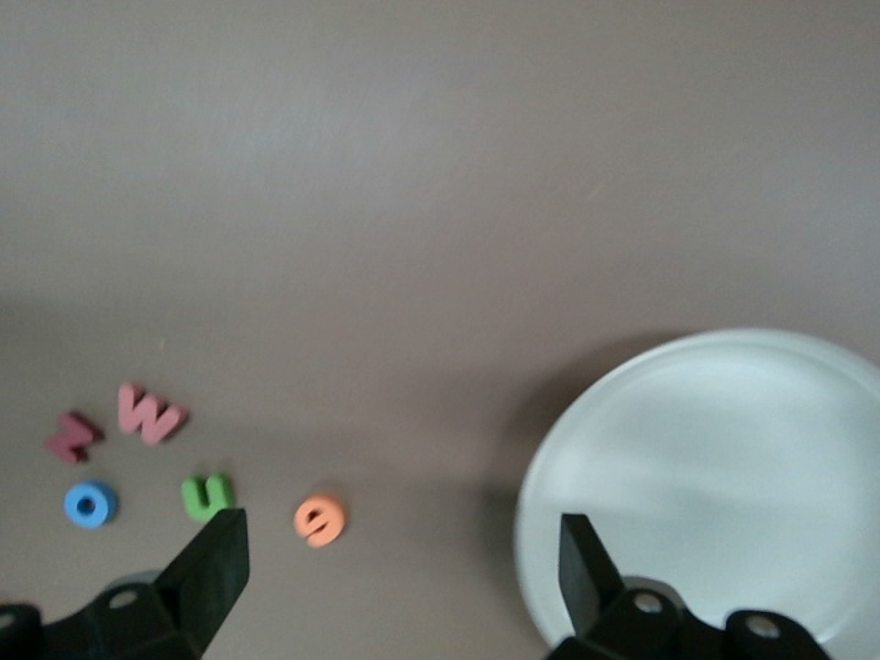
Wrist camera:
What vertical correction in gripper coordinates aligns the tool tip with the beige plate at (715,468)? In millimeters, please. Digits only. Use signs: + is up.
-21
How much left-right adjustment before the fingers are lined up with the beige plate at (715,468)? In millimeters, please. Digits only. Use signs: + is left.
-150
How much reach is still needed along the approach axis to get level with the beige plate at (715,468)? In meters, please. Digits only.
0.102
